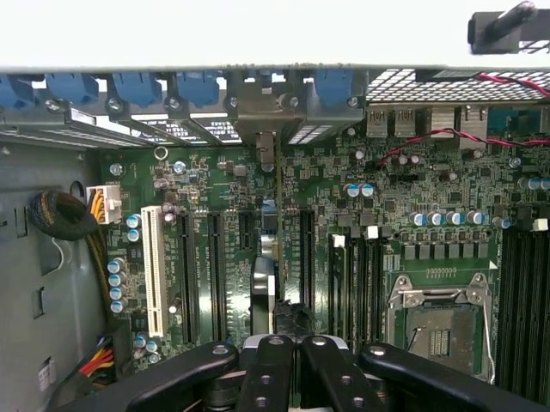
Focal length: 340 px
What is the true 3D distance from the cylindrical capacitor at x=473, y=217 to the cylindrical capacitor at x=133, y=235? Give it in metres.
0.227 m.

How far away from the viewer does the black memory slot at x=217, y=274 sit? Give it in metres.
0.232 m.

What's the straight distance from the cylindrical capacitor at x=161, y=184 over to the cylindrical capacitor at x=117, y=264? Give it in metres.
0.062 m.

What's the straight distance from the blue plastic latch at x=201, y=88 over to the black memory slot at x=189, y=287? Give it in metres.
0.160 m.

